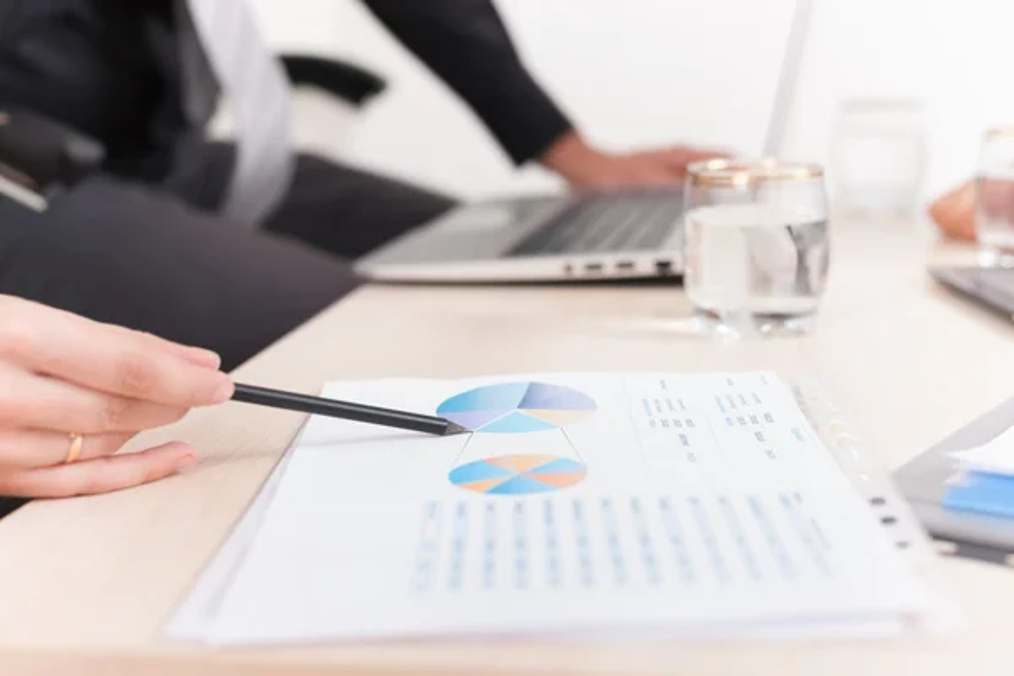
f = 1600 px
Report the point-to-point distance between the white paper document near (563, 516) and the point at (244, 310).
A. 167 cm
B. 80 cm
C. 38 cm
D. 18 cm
C
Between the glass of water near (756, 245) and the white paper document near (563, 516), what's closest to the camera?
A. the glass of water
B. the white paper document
B
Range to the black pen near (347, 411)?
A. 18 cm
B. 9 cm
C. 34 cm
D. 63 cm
D
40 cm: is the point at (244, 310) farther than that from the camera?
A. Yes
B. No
A
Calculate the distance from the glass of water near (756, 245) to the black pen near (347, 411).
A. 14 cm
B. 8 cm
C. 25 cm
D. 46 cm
C
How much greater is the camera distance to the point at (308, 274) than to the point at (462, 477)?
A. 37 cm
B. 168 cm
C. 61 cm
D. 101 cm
A
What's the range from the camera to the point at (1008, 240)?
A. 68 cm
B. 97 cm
B
